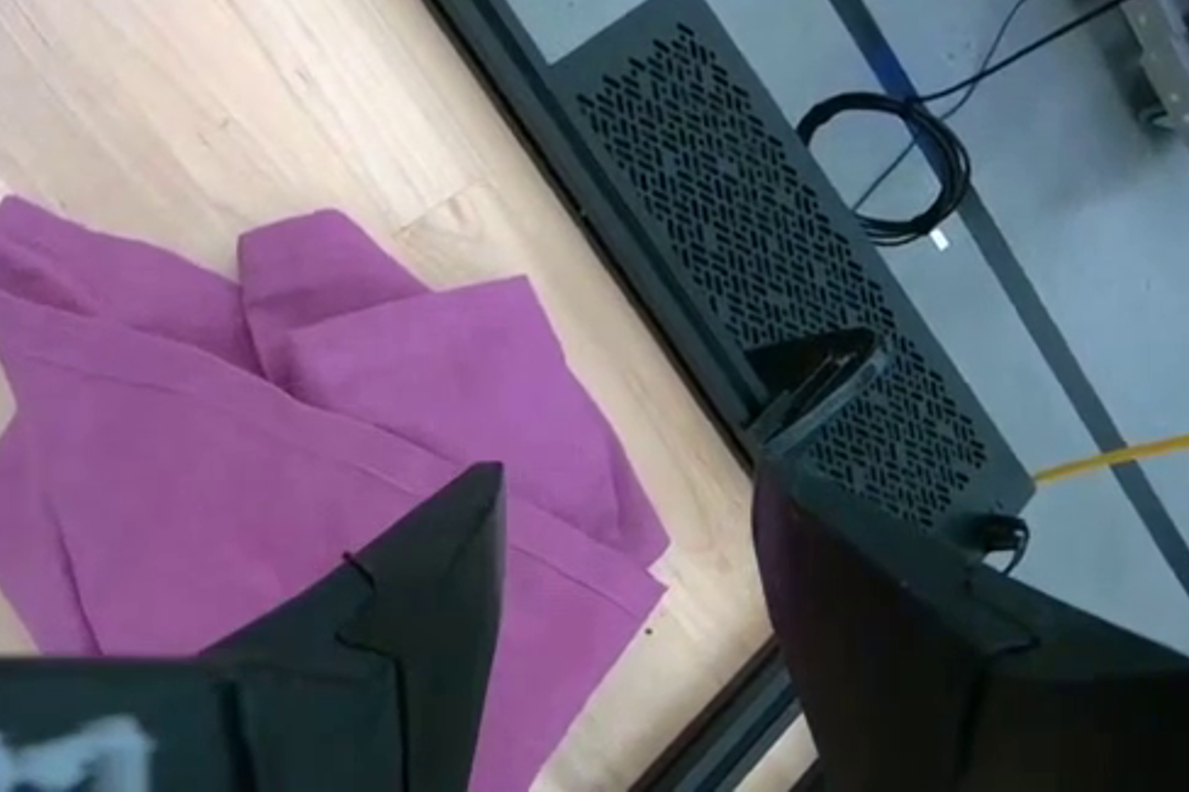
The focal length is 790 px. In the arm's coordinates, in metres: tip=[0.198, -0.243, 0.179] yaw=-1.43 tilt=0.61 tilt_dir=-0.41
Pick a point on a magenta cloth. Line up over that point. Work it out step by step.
Magenta cloth: pixel (283, 439)
Going straight down, the gripper lands at: (404, 482)
Gap right in the image: about -0.043 m
Gap up in the image: about 0.013 m
Image right, in the arm's axes = (cos(yaw), sin(yaw)) = (cos(-1.43), sin(-1.43)) = (0.140, -0.990)
Image up, in the arm's axes = (-sin(yaw), cos(yaw)) = (0.990, 0.140)
Move = gap right * image right + gap up * image up = -0.043 * (0.140, -0.990) + 0.013 * (0.990, 0.140) = (0.007, 0.044) m
Goal = tip + move = (0.198, -0.243) + (0.007, 0.044) = (0.205, -0.199) m
Distance to move = sqrt(0.007^2 + 0.044^2) = 0.045 m
Lined up already (within 0.02 m)? 0.045 >= 0.02, so no
